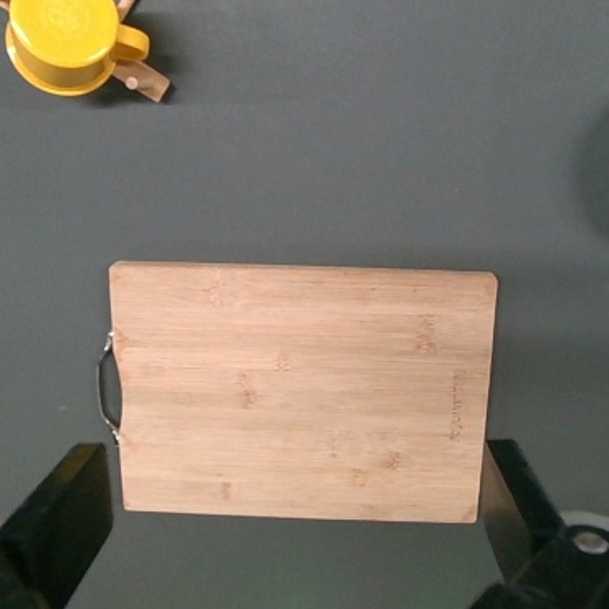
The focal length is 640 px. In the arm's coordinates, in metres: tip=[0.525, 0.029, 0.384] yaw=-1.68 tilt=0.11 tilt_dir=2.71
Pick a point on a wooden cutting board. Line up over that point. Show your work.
Wooden cutting board: pixel (292, 391)
Where the gripper would land: (342, 226)
Error right in the image ≈ -0.047 m
Error up in the image ≈ -0.145 m
Image right, in the arm's axes = (cos(yaw), sin(yaw)) = (cos(-1.68), sin(-1.68)) = (-0.109, -0.994)
Image up, in the arm's axes = (-sin(yaw), cos(yaw)) = (0.994, -0.109)
Move = error right · image right + error up · image up = -0.047 · (-0.109, -0.994) + (-0.145) · (0.994, -0.109) = (-0.139, 0.063) m
Goal = tip + move = (0.525, 0.029) + (-0.139, 0.063) = (0.386, 0.092) m
Distance to move = √((-0.139)² + 0.063²) = 0.153 m
Lined up before moving (within 0.02 m)? 0.153 ≥ 0.02, so no
